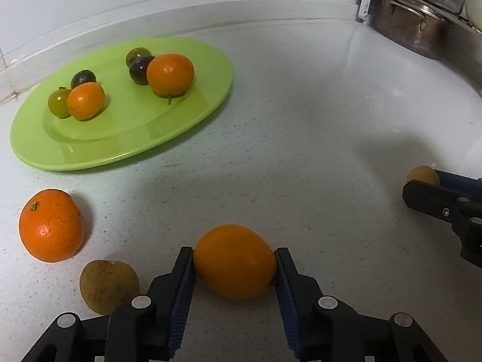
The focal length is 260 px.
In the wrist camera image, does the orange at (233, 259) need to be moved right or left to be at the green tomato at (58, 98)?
Left
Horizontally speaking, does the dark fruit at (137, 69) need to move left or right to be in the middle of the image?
Right
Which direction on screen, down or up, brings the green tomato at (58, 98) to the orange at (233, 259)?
Down
